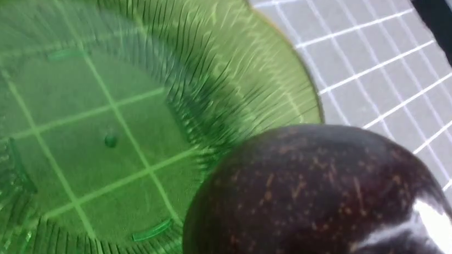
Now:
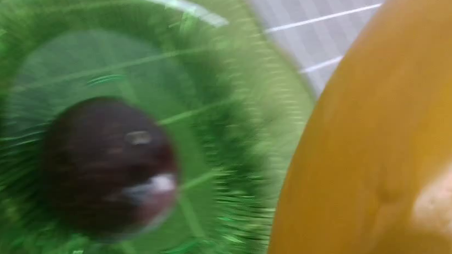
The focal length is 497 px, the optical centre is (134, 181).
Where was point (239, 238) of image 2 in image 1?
hidden
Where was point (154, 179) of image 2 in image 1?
moved
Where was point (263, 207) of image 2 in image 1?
hidden
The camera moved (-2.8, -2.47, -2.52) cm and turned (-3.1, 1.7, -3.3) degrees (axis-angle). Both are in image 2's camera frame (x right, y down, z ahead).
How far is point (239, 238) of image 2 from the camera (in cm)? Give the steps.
Match in image 1: hidden, so can't triangulate
Estimated depth ≈ 30.4 cm
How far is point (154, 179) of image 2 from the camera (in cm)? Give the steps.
Match in image 1: it moved, so can't triangulate
Estimated depth ≈ 21.1 cm
